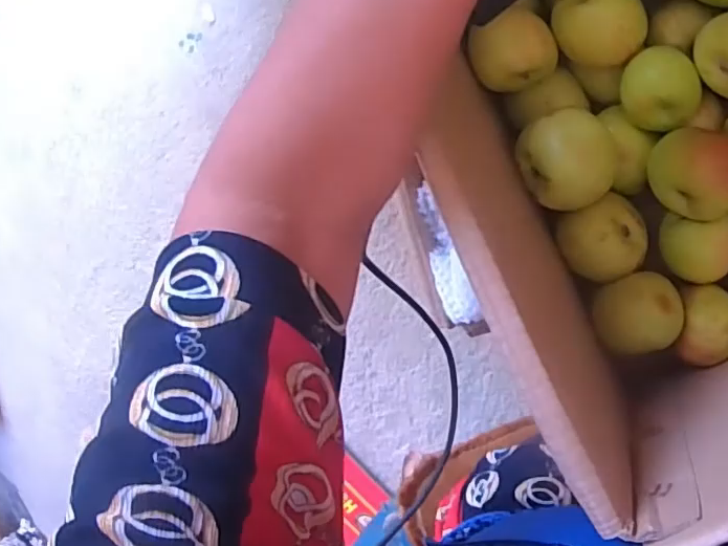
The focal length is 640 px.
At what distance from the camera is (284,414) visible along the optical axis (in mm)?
205

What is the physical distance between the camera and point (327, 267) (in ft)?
0.84

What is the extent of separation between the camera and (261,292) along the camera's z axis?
0.22m

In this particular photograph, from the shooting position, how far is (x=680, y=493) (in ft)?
0.90

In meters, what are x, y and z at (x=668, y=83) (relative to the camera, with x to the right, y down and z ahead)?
(0.188, -0.121, 0.361)

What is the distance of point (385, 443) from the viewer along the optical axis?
0.84m

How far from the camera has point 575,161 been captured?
14.81 inches

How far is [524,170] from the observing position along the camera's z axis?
401mm

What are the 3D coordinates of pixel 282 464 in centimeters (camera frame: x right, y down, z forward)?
(-2.9, 6.0, 20.0)

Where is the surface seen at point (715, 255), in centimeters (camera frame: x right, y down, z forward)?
(23.6, -1.1, 38.9)

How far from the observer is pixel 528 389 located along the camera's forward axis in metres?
0.27

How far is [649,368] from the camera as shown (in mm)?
465
